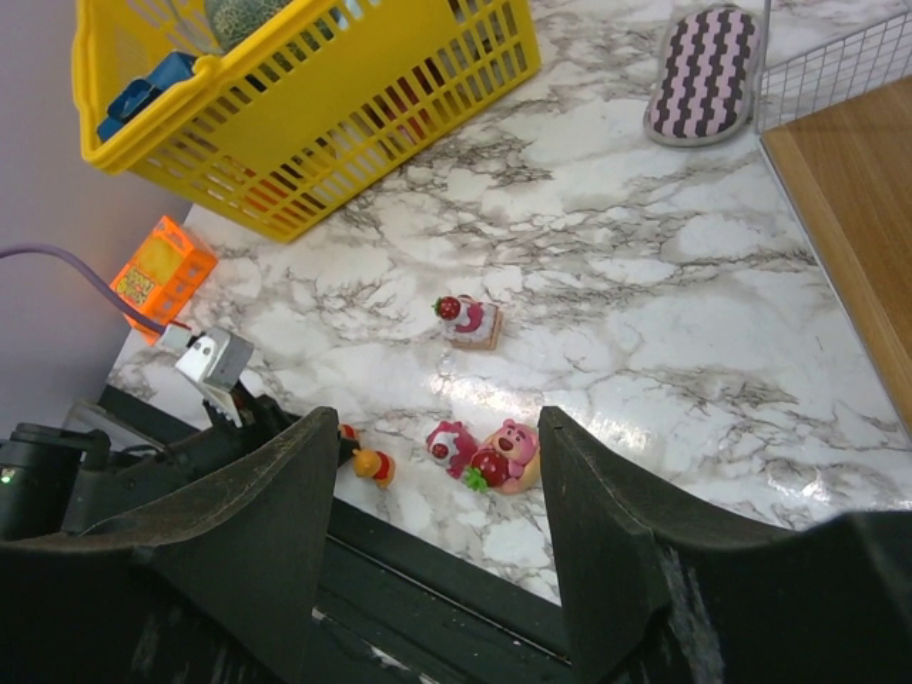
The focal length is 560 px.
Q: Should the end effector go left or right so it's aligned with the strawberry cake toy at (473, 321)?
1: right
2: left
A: 1
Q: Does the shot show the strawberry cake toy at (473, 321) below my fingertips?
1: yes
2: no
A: 2
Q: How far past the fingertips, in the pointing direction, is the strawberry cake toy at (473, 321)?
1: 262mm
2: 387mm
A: 1
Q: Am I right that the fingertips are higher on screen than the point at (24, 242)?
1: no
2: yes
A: 1
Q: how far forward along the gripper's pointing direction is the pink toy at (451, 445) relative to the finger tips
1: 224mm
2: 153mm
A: 2
